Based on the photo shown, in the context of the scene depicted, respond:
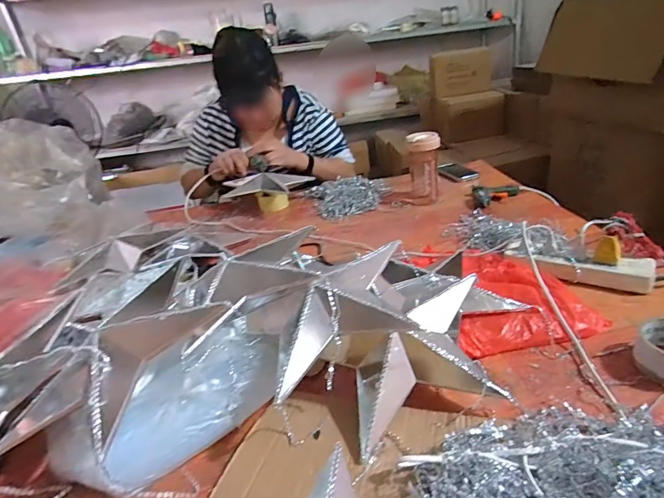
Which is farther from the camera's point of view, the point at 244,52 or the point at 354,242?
the point at 244,52

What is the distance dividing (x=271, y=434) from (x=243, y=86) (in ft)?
3.729

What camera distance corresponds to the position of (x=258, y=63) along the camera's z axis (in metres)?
1.273

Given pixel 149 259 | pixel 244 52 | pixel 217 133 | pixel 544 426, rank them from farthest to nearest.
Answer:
pixel 217 133 → pixel 244 52 → pixel 149 259 → pixel 544 426

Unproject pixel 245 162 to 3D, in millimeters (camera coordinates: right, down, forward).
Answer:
(-251, -256, 1232)

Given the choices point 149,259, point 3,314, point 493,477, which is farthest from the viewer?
point 149,259

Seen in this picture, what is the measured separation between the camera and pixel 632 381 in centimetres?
45.6

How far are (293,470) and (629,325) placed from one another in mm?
472

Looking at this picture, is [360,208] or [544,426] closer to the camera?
[544,426]

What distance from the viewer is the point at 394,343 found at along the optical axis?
1.510ft

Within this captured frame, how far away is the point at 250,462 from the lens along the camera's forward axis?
43.6 cm

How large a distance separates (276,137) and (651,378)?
4.000 ft

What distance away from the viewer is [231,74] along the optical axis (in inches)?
51.08

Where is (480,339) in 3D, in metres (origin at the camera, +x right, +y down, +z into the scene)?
(0.200, 0.121, 0.536)

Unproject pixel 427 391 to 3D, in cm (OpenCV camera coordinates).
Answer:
(11.5, 17.0, 48.1)

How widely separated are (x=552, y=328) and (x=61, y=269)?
968mm

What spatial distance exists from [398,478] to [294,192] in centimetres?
103.7

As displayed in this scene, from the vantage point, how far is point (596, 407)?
42.8 centimetres

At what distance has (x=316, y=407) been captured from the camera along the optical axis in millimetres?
491

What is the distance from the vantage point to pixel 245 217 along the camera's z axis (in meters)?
1.186

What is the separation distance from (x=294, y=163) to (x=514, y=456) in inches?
42.85

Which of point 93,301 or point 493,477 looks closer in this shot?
point 493,477

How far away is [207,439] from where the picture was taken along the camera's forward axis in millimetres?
451
